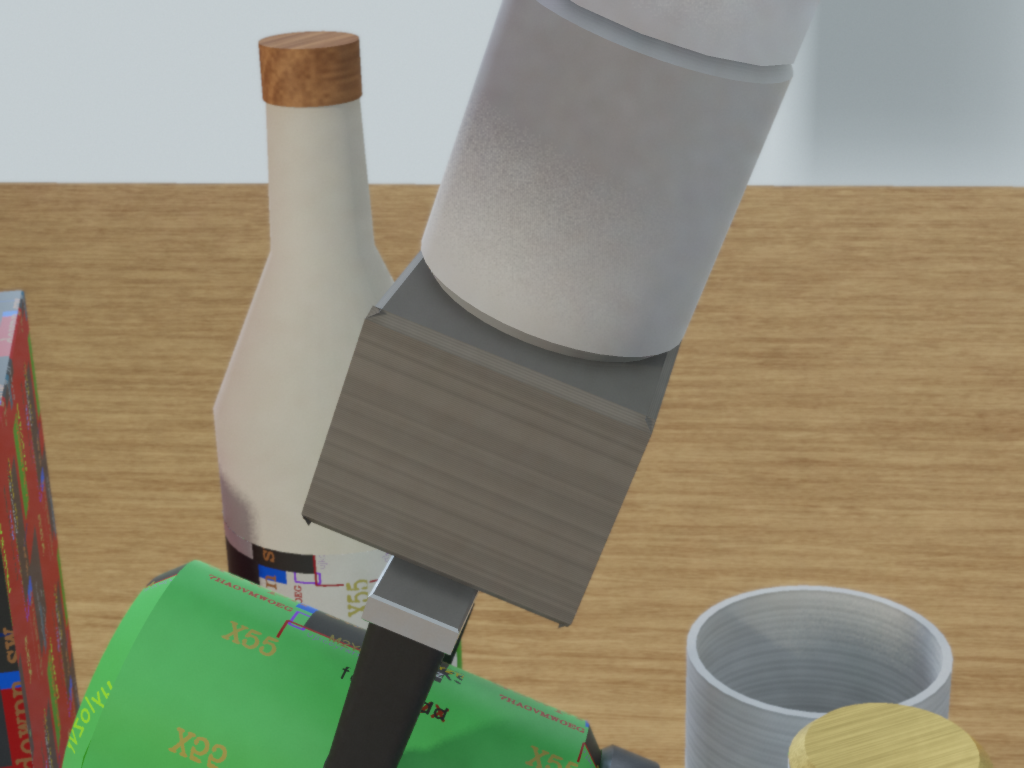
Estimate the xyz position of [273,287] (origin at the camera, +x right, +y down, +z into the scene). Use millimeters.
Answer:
(-72, -29, 524)

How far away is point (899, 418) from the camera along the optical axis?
3.337 metres

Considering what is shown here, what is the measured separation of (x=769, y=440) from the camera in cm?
325.3

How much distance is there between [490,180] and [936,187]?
15.721ft

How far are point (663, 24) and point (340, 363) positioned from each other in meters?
0.251

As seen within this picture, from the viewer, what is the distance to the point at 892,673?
598mm

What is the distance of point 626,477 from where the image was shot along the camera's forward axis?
0.306 meters

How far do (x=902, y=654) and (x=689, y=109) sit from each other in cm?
34.7

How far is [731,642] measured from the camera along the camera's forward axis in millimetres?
601

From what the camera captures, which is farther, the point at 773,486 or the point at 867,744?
the point at 773,486

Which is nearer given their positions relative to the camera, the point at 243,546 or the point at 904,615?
the point at 243,546

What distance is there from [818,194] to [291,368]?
448.4 cm

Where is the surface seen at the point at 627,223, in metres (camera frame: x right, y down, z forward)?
(0.020, -0.028, 0.300)

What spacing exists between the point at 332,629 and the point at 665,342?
0.111 metres

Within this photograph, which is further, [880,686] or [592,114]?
[880,686]

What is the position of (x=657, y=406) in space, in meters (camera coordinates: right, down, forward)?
(0.026, 0.004, 0.311)

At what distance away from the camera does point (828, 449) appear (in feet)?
10.521

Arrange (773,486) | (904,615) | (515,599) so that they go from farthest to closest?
1. (773,486)
2. (904,615)
3. (515,599)

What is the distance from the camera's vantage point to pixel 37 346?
384.4cm

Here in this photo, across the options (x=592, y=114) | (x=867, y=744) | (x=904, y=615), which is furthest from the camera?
(x=904, y=615)

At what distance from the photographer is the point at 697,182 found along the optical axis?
30.0 cm

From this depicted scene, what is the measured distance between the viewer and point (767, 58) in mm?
293

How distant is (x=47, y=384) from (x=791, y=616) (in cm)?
320.2
